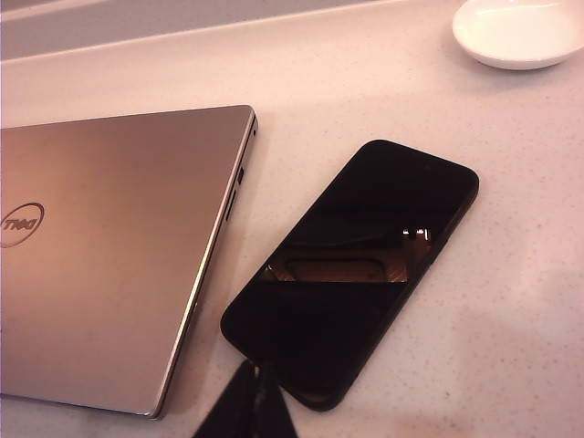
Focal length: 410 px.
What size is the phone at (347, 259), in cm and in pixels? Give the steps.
Actual span ≈ 16.1 cm
Edges: (274, 369), (419, 152)
Span in the image = √((419 - 274)² + (369 - 152)²) = 261 px
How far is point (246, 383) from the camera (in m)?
0.09
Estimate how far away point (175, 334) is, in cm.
22.4
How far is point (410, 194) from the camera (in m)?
0.25
